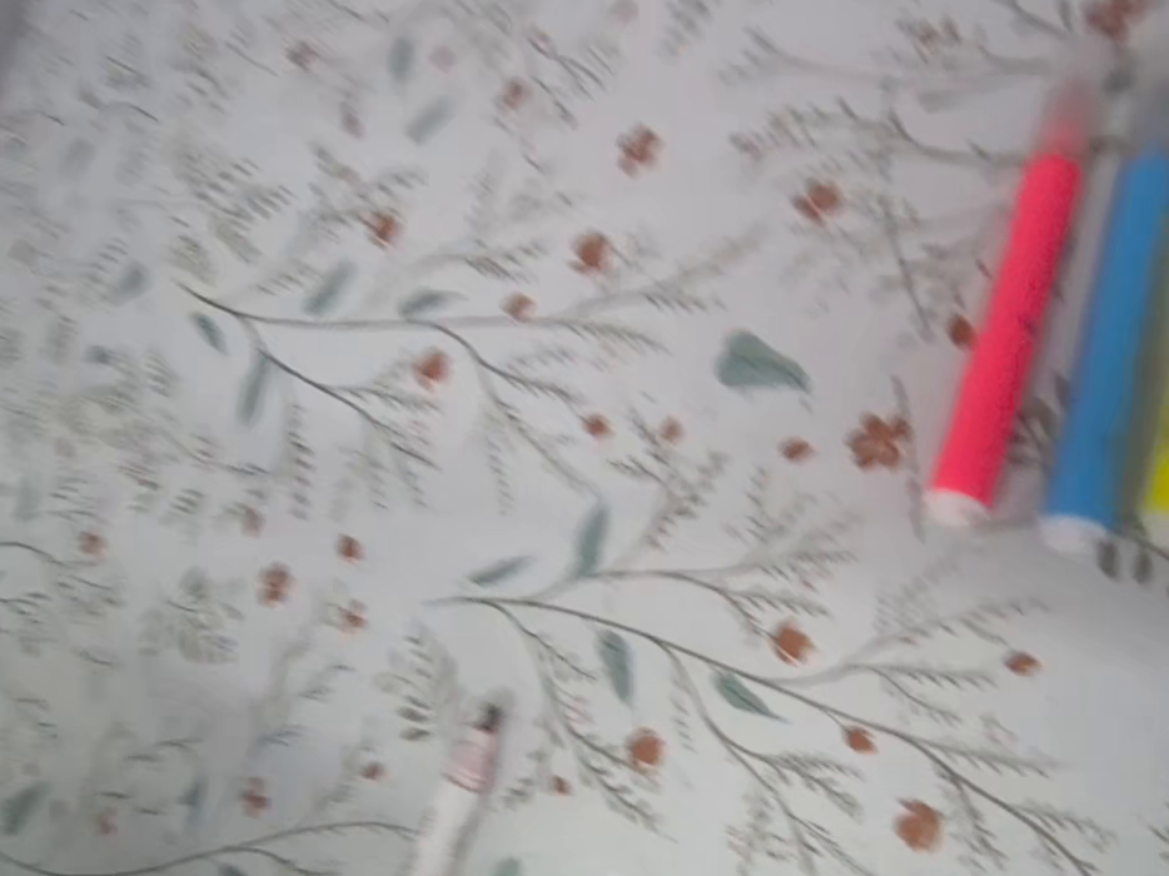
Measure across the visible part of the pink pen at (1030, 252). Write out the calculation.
Physical span: about 13.6 cm
Endpoints: (952, 525), (1086, 57)
Apparent span = sqrt((1086 - 952)^2 + (525 - 57)^2) = 487 px
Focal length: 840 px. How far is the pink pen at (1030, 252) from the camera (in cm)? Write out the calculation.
Depth = focal length * physical span / apparent span = 840 * 13.6 / 487 = 23.5 cm
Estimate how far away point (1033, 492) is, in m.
0.223
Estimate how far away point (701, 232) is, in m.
0.289
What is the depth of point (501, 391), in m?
0.314
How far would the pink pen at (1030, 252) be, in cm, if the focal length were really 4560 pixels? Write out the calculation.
Depth = focal length * physical span / apparent span = 4560 * 13.6 / 487 = 127.3 cm
